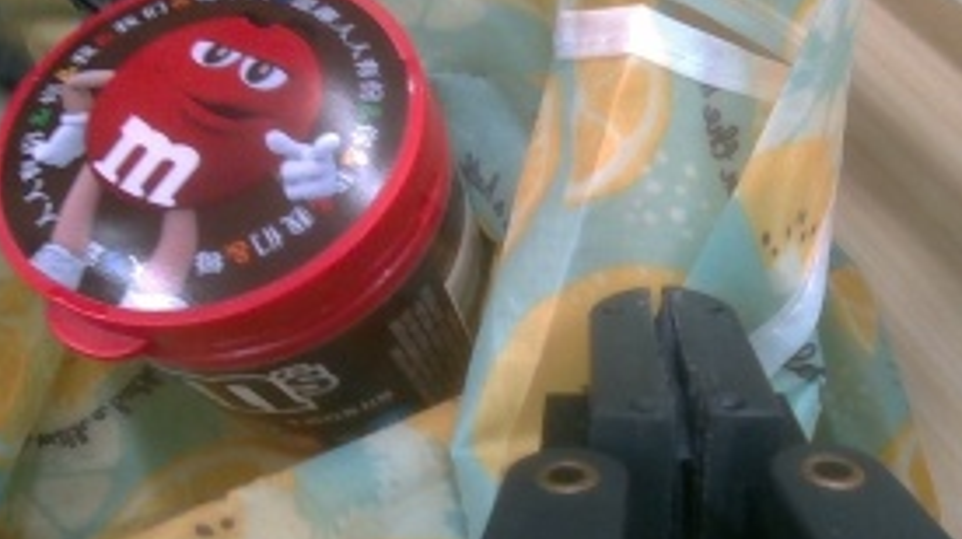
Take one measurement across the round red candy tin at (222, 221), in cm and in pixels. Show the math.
Actual span ≈ 5.8 cm
Opposite edges: (39, 285), (445, 144)
Span in the image = sqrt((445 - 39)^2 + (285 - 144)^2) = 430 px
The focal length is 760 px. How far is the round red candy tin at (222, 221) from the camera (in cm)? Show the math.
Distance = focal length * actual span / span in the image = 760 * 5.8 / 430 = 10.3 cm
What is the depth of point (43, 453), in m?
0.167
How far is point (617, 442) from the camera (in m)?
0.077
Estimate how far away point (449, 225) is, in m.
0.104
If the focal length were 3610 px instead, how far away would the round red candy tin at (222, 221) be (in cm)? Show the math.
Distance = focal length * actual span / span in the image = 3610 * 5.8 / 430 = 48.7 cm
